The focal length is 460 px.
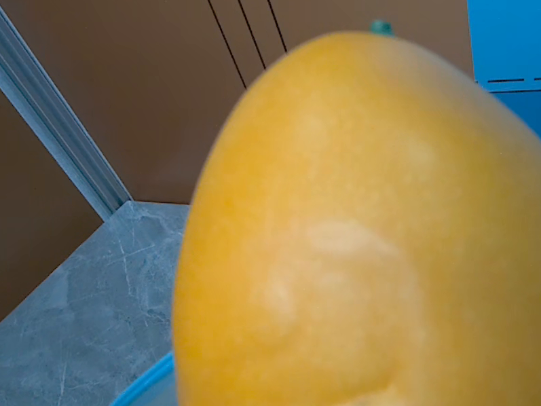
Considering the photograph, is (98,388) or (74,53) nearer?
(98,388)

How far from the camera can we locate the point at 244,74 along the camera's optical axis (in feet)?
1.869

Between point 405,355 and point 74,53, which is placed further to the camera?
point 74,53

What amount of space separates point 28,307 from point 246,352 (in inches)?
27.84

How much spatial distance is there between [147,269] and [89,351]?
11.5 centimetres

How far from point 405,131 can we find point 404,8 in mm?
406

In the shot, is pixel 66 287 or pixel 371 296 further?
pixel 66 287

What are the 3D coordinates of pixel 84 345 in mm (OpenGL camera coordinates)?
(-198, -153, -598)

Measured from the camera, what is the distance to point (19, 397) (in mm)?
574

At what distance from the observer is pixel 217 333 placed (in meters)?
0.067

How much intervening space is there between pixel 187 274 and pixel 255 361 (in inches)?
0.68

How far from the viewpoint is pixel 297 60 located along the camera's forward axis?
0.073 metres

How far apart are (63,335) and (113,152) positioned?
0.278 metres

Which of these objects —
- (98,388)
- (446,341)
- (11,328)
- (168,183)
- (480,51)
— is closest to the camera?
(446,341)

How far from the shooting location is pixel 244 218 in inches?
2.62

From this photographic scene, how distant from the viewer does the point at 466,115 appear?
0.205 feet

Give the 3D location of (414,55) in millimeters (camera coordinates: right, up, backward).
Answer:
(23, 22, -70)

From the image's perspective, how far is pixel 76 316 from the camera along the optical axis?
0.646 metres

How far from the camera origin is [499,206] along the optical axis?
57 mm

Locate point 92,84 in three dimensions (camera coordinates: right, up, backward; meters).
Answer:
(-0.221, 0.146, -0.716)

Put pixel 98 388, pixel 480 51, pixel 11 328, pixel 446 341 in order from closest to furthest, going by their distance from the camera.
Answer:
1. pixel 446 341
2. pixel 480 51
3. pixel 98 388
4. pixel 11 328

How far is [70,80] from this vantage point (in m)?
0.738

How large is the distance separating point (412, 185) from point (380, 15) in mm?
422
